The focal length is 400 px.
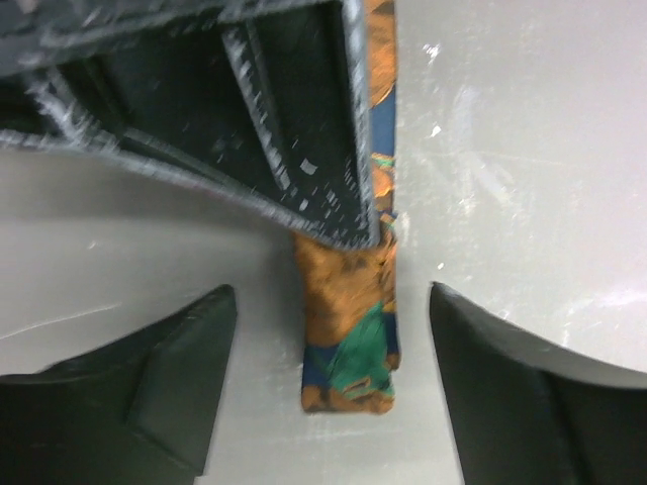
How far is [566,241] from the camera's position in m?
0.169

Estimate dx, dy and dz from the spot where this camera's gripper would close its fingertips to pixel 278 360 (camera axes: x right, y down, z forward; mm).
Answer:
(-22, 30, 17)

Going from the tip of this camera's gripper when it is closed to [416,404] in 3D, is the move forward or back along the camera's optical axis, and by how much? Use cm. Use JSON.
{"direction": "forward", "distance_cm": 2.7}

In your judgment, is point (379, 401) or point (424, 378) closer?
point (379, 401)

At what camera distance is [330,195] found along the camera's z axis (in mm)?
109

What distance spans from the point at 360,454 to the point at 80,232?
0.151 metres

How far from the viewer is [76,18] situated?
0.063 metres

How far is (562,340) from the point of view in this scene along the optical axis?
0.178 m

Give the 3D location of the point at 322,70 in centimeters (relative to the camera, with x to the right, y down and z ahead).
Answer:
(-0.1, -3.8, 8.6)

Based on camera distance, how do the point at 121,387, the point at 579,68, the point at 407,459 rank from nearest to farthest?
the point at 121,387
the point at 579,68
the point at 407,459

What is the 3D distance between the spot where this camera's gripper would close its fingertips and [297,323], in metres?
0.025

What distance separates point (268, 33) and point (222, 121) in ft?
0.073

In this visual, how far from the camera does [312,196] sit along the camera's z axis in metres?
0.108

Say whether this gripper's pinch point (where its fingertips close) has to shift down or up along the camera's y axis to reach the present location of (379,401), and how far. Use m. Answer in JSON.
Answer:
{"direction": "down", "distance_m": 0.034}

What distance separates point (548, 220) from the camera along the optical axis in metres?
0.166

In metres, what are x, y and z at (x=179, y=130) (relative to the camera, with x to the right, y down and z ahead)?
(-0.035, -0.026, 0.092)

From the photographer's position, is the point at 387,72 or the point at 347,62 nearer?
the point at 347,62

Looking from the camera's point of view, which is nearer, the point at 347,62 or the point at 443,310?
the point at 347,62

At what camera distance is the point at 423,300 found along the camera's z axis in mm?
167

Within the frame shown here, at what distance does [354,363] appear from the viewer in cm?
13.0

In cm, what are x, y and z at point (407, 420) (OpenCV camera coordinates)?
(3.6, 8.0, 17.8)

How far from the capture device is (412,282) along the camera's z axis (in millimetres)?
165

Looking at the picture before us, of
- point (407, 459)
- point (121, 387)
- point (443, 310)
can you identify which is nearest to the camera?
point (121, 387)

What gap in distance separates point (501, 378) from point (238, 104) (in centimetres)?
8.3

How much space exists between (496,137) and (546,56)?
3.6 cm

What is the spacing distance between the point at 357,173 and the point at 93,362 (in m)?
0.074

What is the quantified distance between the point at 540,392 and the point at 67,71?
0.103 m
